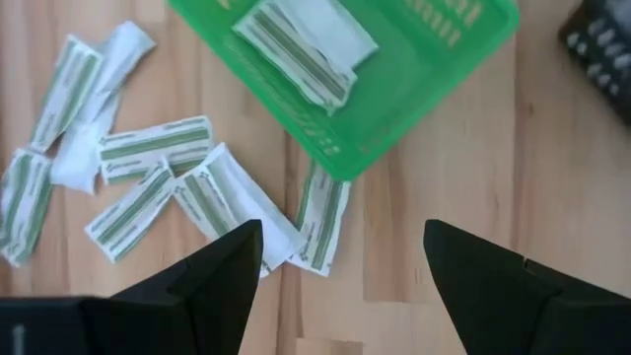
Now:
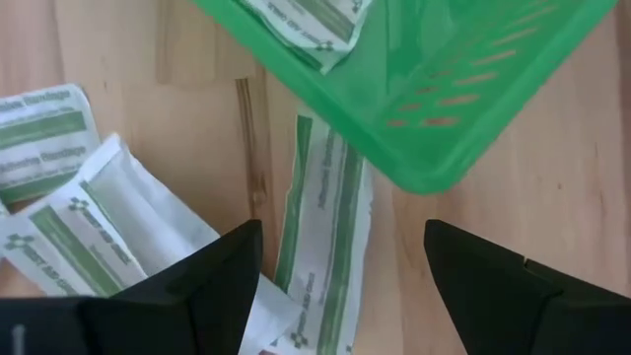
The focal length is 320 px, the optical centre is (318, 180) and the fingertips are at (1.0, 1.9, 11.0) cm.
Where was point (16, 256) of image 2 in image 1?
[178, 196]
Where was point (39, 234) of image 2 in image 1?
[187, 187]
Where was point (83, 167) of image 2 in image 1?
[207, 157]
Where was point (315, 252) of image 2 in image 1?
[316, 211]
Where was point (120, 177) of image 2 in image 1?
[224, 164]
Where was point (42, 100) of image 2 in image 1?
[190, 123]
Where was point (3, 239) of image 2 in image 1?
[173, 187]
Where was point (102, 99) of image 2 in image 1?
[217, 123]
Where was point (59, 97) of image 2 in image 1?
[198, 121]
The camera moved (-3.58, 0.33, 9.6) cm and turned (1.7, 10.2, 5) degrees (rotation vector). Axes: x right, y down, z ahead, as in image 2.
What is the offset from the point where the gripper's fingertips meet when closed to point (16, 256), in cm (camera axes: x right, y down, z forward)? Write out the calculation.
Same point in image 1: (178, 196)
Lens distortion: small
With the camera's turn undone = (178, 196) rotated by (-1.7, -10.2, -5) degrees = (106, 224)
Shift in x = 106 - 16 = 90 px
Pixels from centre = 106 - 318 = -212 px
Depth = (focal length * move right - pixels from centre * move ahead) / shift = (320 * (-3.58) - (-212) * 9.6) / 90 = (-1145.6 - (-2035.2)) / 90 = 889.6 / 90 = 9.9 cm
Right of the camera = (x - centre x) * depth / focal length = (16 - 318) * 9.9 / 320 = -9.3 cm
Down from the camera = (y - centre y) * depth / focal length = (256 - 180) * 9.9 / 320 = 2.4 cm
From the fingertips = (right, down, depth) - fingertips = (-9.3, 2.4, 9.9) - (1.0, 1.9, 11.0) = (-10.3, 0.5, -1.1) cm
Between the fingers? no
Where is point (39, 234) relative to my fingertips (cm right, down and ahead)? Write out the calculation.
Same point in image 1: (187, 187)
Lens distortion: small
With the camera's turn undone = (187, 187) rotated by (-1.7, -10.2, -5) degrees = (116, 213)
Shift in x = 116 - 39 = 77 px
Pixels from centre = 116 - 318 = -202 px
Depth = (focal length * move right - pixels from centre * move ahead) / shift = (320 * (-3.58) - (-202) * 9.6) / 77 = (-1145.6 - (-1939.2)) / 77 = 793.6 / 77 = 10.3 cm
Right of the camera = (x - centre x) * depth / focal length = (39 - 318) * 10.3 / 320 = -9.0 cm
Down from the camera = (y - centre y) * depth / focal length = (234 - 180) * 10.3 / 320 = 1.7 cm
From the fingertips = (right, down, depth) - fingertips = (-9.0, 1.7, 10.3) - (1.0, 1.9, 11.0) = (-10.0, -0.2, -0.7) cm
Between the fingers? no
